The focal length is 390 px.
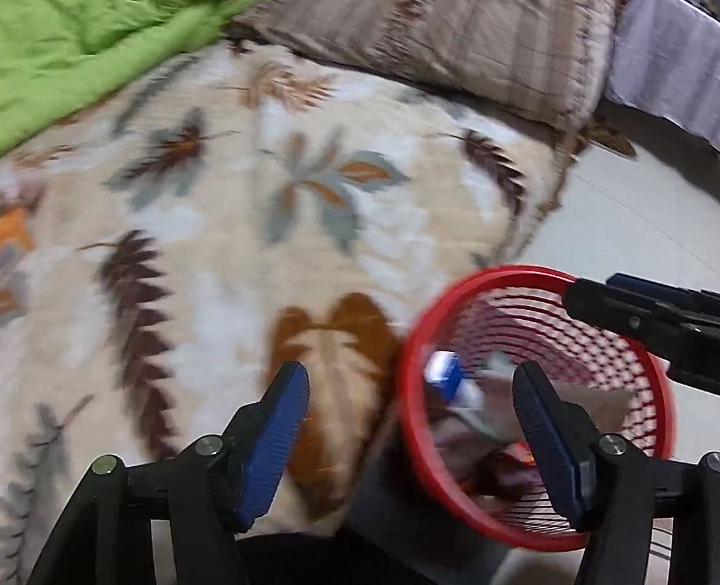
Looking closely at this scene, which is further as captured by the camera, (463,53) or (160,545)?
(463,53)

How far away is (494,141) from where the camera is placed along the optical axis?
39.3cm

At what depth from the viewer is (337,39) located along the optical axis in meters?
0.470

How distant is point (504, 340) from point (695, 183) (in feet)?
5.981

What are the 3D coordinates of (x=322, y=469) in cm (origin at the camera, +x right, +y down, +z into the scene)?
(-2.5, 10.5, 21.4)

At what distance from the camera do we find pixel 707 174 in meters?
1.357

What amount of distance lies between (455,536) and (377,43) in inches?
23.47

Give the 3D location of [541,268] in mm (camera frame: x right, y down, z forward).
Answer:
(141, -18, 277)

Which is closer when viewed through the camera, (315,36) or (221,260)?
(221,260)

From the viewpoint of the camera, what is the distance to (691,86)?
3.282ft

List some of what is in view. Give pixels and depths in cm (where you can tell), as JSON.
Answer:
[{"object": "bed", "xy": [213, 201], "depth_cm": 30.1}, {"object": "red mesh basket", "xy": [540, 537]}]

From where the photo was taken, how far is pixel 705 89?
3.136ft

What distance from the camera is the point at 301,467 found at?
207 millimetres

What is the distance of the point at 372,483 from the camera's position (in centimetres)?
33.3

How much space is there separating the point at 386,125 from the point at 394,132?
0.016 metres

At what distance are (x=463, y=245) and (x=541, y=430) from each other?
240mm

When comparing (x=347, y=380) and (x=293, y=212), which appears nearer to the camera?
(x=347, y=380)

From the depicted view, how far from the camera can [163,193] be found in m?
0.308
